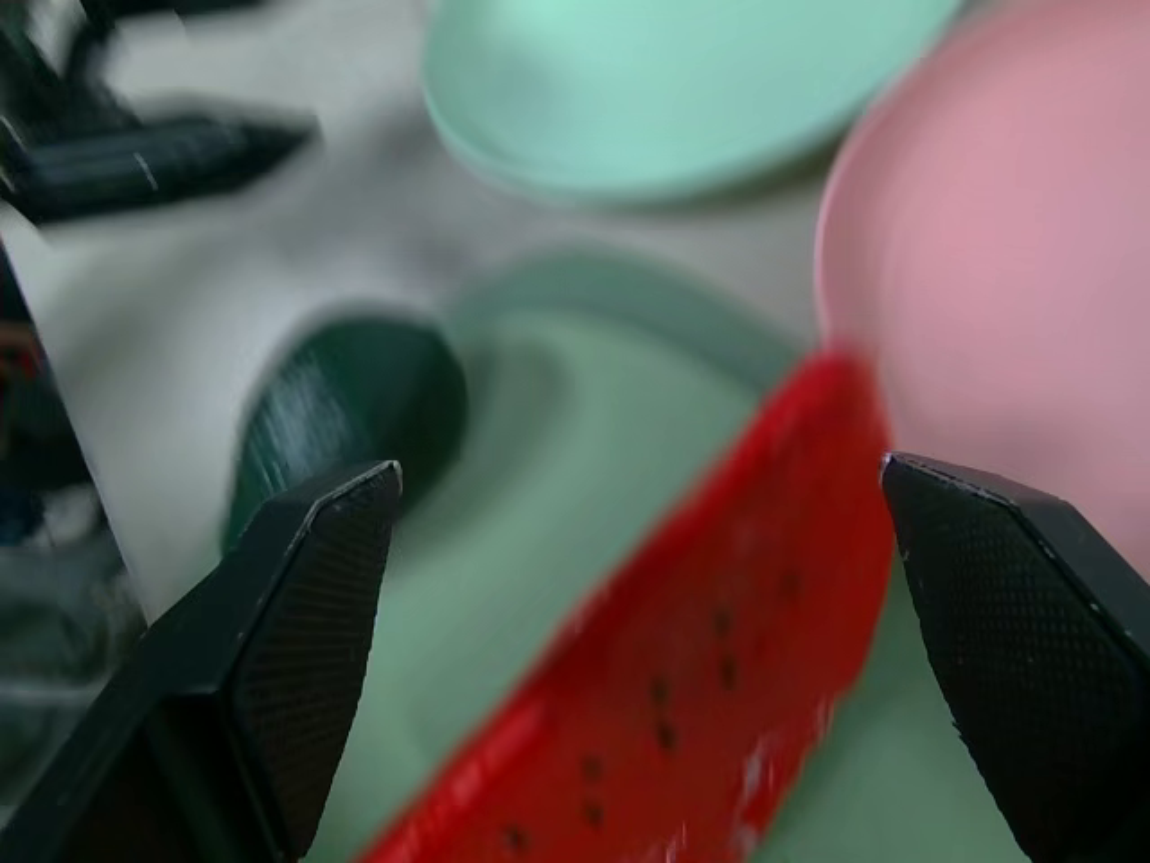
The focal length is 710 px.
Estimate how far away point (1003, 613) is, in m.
0.074
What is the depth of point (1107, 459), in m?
0.153
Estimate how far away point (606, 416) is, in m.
0.204
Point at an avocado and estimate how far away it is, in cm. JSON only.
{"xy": [344, 434], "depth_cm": 18.2}
